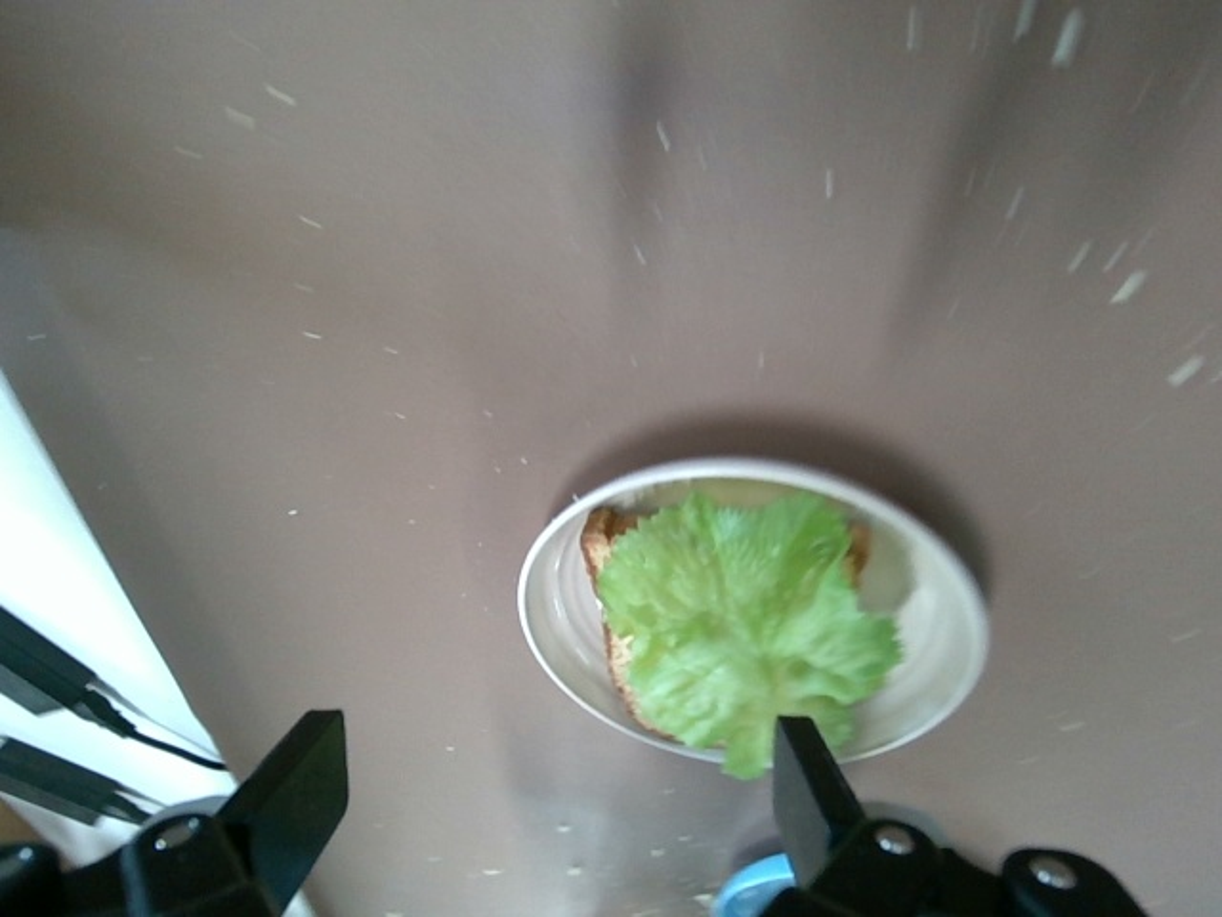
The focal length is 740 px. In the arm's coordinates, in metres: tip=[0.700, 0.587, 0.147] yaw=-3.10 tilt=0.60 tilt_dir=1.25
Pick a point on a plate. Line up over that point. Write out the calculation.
Plate: at (560, 646)
Where the gripper would land: (674, 383)
Error right in the image ~ -0.045 m
Error up in the image ~ -0.138 m
Image right, in the arm's axes = (cos(yaw), sin(yaw)) = (cos(-3.10), sin(-3.10)) = (-0.999, -0.042)
Image up, in the arm's axes = (-sin(yaw), cos(yaw)) = (0.042, -0.999)
Move = error right * image right + error up * image up = -0.045 * (-0.999, -0.042) + (-0.138) * (0.042, -0.999) = (0.039, 0.140) m
Goal = tip + move = (0.700, 0.587) + (0.039, 0.140) = (0.739, 0.727) m
Distance to move = sqrt(0.039**2 + 0.140**2) = 0.145 m
Lined up before moving (within 0.02 m)? 0.145 >= 0.02, so no
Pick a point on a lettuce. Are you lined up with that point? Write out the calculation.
Lettuce: at (745, 612)
Where the gripper would land: (674, 383)
Error right in the image ~ 0.037 m
Error up in the image ~ -0.062 m
Image right, in the arm's axes = (cos(yaw), sin(yaw)) = (cos(-3.10), sin(-3.10)) = (-0.999, -0.042)
Image up, in the arm's axes = (-sin(yaw), cos(yaw)) = (0.042, -0.999)
Move = error right * image right + error up * image up = 0.037 * (-0.999, -0.042) + (-0.062) * (0.042, -0.999) = (-0.040, 0.060) m
Goal = tip + move = (0.700, 0.587) + (-0.040, 0.060) = (0.660, 0.647) m
Distance to move = sqrt((-0.040)**2 + 0.060**2) = 0.072 m
Lined up (within 0.02 m)? 0.072 >= 0.02, so no
